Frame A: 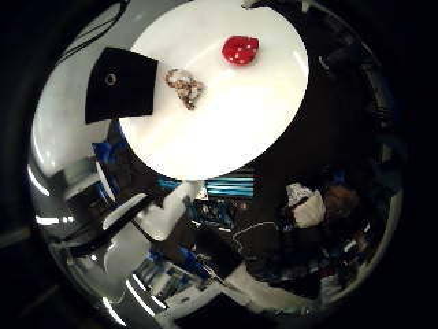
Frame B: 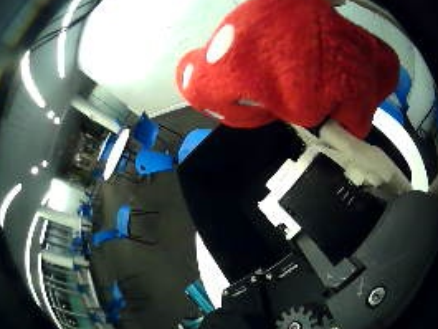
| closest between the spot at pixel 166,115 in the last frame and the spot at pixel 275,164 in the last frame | The spot at pixel 275,164 in the last frame |
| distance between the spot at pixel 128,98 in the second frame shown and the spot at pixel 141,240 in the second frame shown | 383.0 centimetres |
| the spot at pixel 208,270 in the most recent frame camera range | 37.3 centimetres |
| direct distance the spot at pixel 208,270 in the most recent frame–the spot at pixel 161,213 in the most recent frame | 171.2 centimetres |
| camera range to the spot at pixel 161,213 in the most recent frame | 178.6 centimetres |
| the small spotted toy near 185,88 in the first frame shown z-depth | 26.2 centimetres |
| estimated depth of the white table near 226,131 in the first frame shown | 33.5 centimetres |
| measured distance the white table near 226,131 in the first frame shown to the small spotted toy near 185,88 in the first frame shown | 18.9 centimetres |
